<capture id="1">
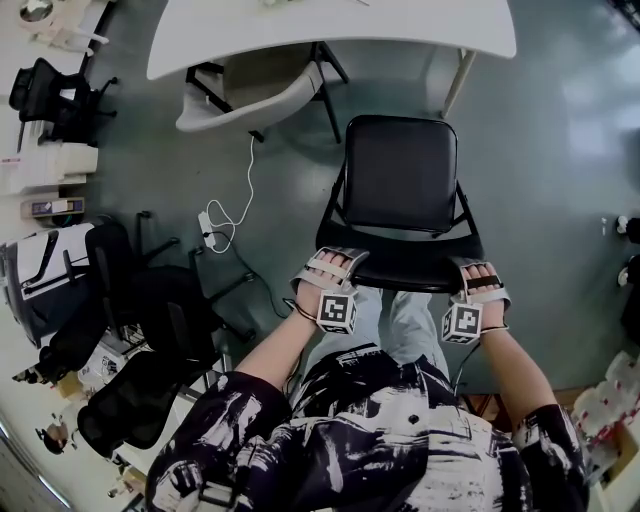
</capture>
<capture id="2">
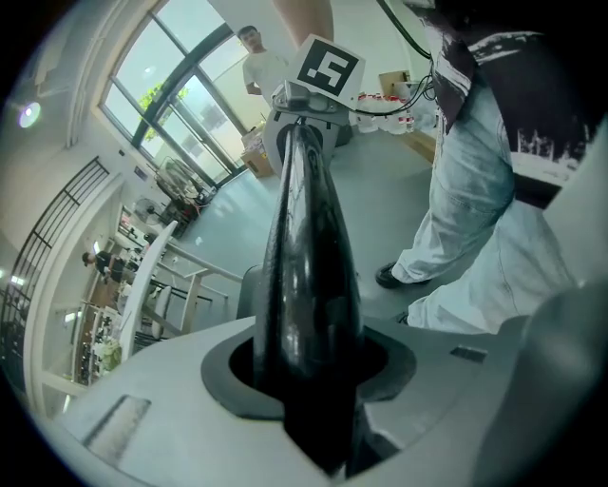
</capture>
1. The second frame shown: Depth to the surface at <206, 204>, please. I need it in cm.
326
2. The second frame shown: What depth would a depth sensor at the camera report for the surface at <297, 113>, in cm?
15
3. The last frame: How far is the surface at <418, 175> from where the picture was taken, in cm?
105
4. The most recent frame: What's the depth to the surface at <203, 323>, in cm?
122
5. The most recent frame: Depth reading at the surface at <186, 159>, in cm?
267
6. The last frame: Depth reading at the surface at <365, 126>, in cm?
173
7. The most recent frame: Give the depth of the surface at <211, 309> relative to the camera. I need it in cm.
128
